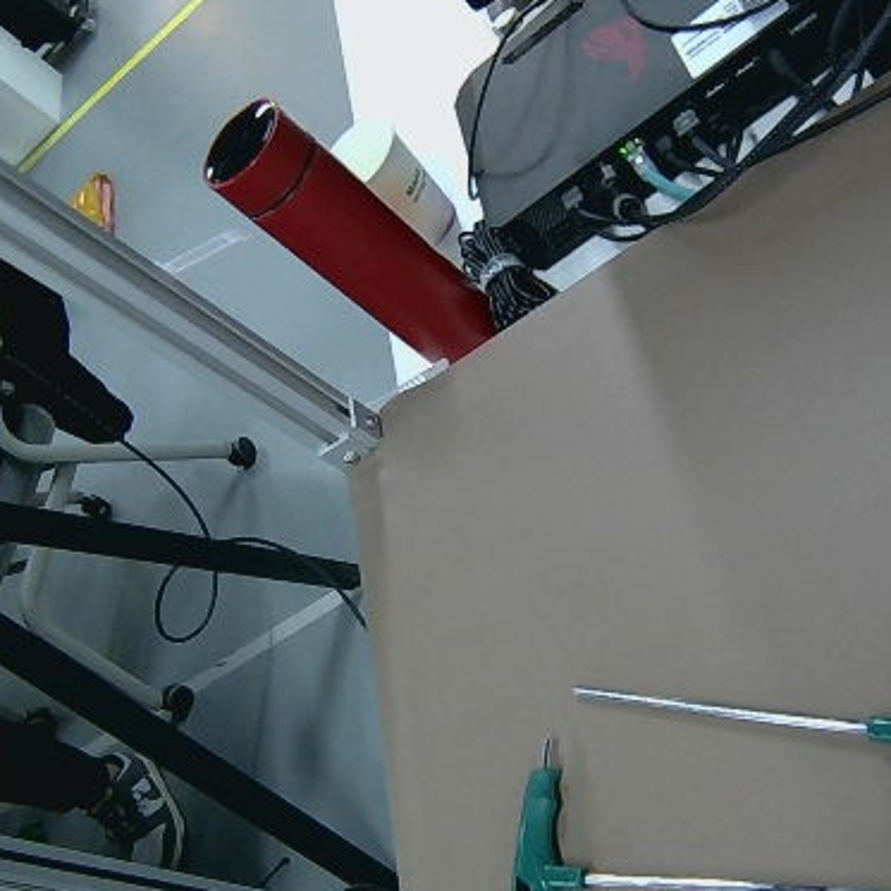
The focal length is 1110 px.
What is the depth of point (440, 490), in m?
0.676
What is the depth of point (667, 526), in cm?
57.3
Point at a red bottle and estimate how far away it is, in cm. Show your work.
Location: (268, 163)
Edges: (319, 274), (383, 203)
Size in the image = sqrt((383 - 319)^2 + (274 - 203)^2) = 96 px
Actual size ≈ 6.2 cm
Depth = focal length * actual size / size in the image = 1110 * 6.2 / 96 = 71.7 cm
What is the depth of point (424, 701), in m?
0.620
